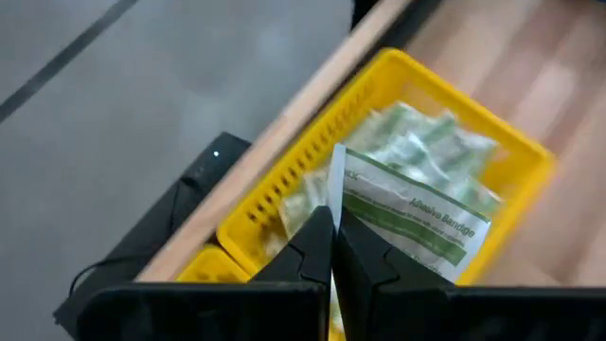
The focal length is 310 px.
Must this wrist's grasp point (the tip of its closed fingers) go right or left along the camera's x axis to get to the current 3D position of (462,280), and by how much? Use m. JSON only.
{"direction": "right", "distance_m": 0.064}

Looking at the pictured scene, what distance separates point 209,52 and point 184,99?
0.728 feet

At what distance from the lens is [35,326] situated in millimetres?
965

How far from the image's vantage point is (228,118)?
1122 millimetres

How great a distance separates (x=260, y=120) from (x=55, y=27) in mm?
1021

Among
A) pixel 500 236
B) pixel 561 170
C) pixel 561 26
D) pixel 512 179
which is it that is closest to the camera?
pixel 500 236

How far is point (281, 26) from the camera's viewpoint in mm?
1222

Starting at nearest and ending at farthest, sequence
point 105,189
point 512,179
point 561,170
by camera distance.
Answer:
point 512,179, point 561,170, point 105,189

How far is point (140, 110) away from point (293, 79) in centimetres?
59.0

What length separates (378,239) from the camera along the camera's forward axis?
0.265 feet

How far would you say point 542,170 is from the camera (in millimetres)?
156

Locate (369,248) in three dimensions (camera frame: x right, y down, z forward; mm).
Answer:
(16, 18, 74)

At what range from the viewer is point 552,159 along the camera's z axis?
0.155 metres

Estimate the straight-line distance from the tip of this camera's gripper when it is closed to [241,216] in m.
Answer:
0.064

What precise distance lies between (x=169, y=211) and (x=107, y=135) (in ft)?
2.770

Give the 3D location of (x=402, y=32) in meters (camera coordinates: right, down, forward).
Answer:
(0.076, -0.109, 0.237)

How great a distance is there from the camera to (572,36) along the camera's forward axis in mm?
231

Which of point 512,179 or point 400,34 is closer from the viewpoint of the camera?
point 512,179

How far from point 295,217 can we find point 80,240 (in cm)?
116.2

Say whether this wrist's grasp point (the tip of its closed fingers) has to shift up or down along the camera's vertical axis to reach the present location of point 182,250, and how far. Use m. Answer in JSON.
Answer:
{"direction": "down", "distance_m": 0.033}

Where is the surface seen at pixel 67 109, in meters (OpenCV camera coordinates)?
(-0.922, -0.249, 1.179)

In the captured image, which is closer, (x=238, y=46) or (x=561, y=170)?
(x=561, y=170)

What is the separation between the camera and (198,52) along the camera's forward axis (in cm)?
121.2

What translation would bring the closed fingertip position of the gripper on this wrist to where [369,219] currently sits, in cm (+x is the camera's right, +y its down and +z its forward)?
(1.6, -0.1, 1.3)

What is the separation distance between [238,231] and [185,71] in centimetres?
119.6

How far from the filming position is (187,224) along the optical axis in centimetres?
21.2

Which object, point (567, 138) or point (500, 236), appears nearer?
point (500, 236)
